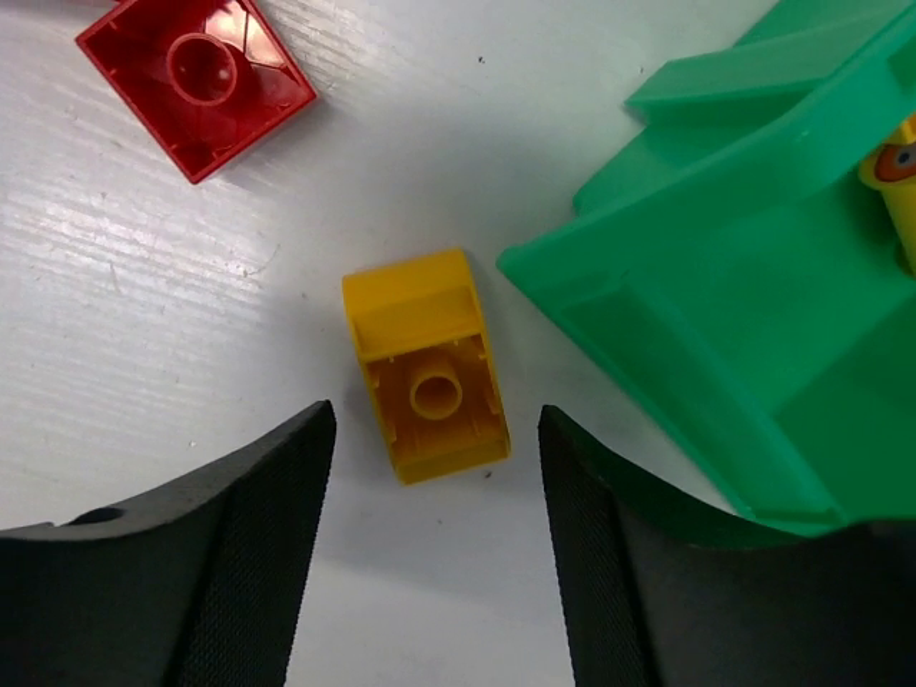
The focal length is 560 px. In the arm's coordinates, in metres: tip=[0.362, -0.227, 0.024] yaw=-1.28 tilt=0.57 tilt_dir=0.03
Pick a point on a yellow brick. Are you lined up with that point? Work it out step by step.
Yellow brick: at (427, 384)
Spot straight below the gripper: (433, 413)
Gap right in the image ~ -0.002 m
Gap up in the image ~ 0.010 m
Image right, in the arm's axes = (cos(yaw), sin(yaw)) = (cos(-1.28), sin(-1.28)) = (0.287, -0.958)
Image up, in the arm's axes = (-sin(yaw), cos(yaw)) = (0.958, 0.287)
Move = gap right * image right + gap up * image up = -0.002 * (0.287, -0.958) + 0.010 * (0.958, 0.287) = (0.009, 0.005) m
Goal = tip + move = (0.362, -0.227) + (0.009, 0.005) = (0.371, -0.222) m
Length of the move = sqrt(0.009**2 + 0.005**2) = 0.010 m
Lined up (within 0.02 m)? 0.010 < 0.02, so yes
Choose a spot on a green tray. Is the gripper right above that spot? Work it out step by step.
Green tray: at (687, 329)
Spot straight below the gripper: (433, 413)
Gap right in the image ~ 0.048 m
Gap up in the image ~ 0.032 m
Image right, in the arm's axes = (cos(yaw), sin(yaw)) = (cos(-1.28), sin(-1.28)) = (0.287, -0.958)
Image up, in the arm's axes = (-sin(yaw), cos(yaw)) = (0.958, 0.287)
Move = gap right * image right + gap up * image up = 0.048 * (0.287, -0.958) + 0.032 * (0.958, 0.287) = (0.044, -0.037) m
Goal = tip + move = (0.362, -0.227) + (0.044, -0.037) = (0.406, -0.264) m
Length of the move = sqrt(0.044**2 + (-0.037)**2) = 0.057 m
Lined up (within 0.02 m)? 0.057 >= 0.02, so no
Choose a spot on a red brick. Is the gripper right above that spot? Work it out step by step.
Red brick: at (196, 79)
Spot straight below the gripper: (433, 413)
Gap right in the image ~ -0.048 m
Gap up in the image ~ 0.079 m
Image right, in the arm's axes = (cos(yaw), sin(yaw)) = (cos(-1.28), sin(-1.28)) = (0.287, -0.958)
Image up, in the arm's axes = (-sin(yaw), cos(yaw)) = (0.958, 0.287)
Move = gap right * image right + gap up * image up = -0.048 * (0.287, -0.958) + 0.079 * (0.958, 0.287) = (0.062, 0.069) m
Goal = tip + move = (0.362, -0.227) + (0.062, 0.069) = (0.424, -0.158) m
Length of the move = sqrt(0.062**2 + 0.069**2) = 0.093 m
Lined up (within 0.02 m)? 0.093 >= 0.02, so no
